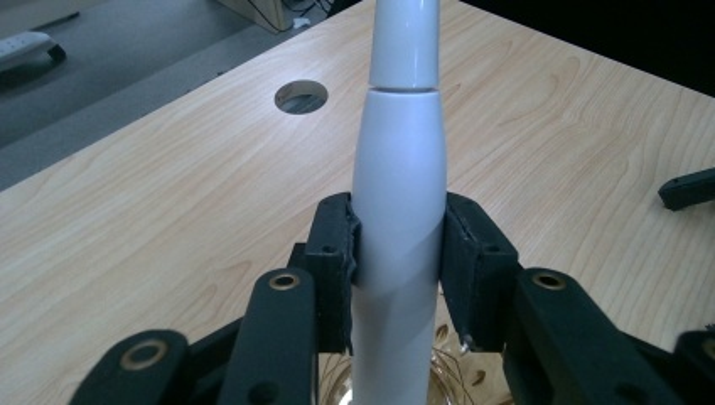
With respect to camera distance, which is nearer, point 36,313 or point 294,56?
point 36,313

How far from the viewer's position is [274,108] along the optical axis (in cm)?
32.7

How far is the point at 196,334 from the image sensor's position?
21.2 cm

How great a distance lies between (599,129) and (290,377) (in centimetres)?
34.1

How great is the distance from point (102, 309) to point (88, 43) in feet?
5.472

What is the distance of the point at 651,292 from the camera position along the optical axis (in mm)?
221

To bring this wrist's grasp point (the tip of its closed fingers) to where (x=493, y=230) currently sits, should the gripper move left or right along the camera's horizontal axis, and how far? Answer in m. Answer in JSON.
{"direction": "right", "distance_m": 0.021}

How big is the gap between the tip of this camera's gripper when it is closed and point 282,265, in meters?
0.140

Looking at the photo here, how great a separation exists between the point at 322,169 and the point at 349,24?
0.706 feet

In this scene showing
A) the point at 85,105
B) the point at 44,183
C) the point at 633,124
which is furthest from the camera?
the point at 85,105

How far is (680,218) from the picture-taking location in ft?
0.826

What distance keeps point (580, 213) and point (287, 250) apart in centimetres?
20.5

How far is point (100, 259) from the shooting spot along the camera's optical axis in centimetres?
24.2

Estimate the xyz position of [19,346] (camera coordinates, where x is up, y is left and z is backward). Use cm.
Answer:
(-8.3, 19.6, -21.1)

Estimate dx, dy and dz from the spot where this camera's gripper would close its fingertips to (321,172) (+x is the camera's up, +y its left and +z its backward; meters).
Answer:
(0.030, 0.038, -0.169)

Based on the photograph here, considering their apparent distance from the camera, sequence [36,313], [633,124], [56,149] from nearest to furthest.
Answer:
[36,313] < [633,124] < [56,149]

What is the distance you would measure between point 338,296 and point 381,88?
4.9cm

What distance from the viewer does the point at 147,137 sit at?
30.9cm

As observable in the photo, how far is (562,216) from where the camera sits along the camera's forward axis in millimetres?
254

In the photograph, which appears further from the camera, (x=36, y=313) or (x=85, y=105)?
(x=85, y=105)

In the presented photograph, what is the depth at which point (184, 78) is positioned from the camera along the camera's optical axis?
1.296 m

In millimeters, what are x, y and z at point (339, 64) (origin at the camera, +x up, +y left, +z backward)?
(137, 18, -364)

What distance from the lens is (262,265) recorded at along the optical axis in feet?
0.779

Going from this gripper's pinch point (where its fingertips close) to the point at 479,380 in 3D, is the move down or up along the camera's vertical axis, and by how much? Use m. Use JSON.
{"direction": "down", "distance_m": 0.084}

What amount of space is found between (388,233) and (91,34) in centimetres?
188.9

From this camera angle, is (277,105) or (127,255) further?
(277,105)

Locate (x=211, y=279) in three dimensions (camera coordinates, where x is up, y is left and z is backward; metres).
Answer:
(-0.049, 0.093, -0.233)
